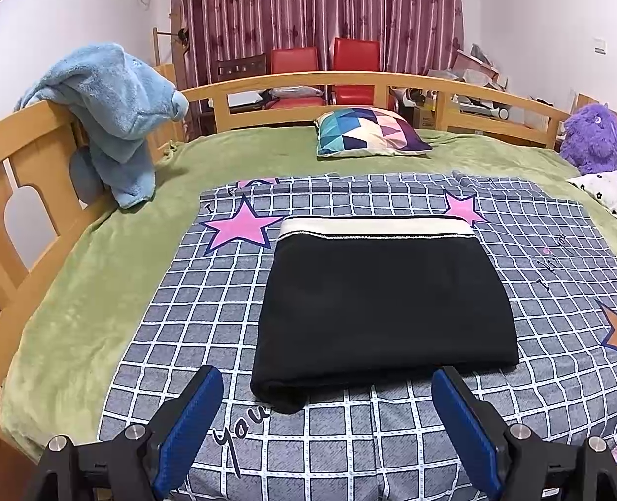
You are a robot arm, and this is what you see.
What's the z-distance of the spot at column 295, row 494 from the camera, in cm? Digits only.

22.2

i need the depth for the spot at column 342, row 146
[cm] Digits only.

88.7

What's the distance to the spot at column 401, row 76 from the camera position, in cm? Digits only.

104.2

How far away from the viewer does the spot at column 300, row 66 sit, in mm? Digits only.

2029

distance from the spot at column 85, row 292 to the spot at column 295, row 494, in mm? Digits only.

509

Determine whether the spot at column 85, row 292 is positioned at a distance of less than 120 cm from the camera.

yes

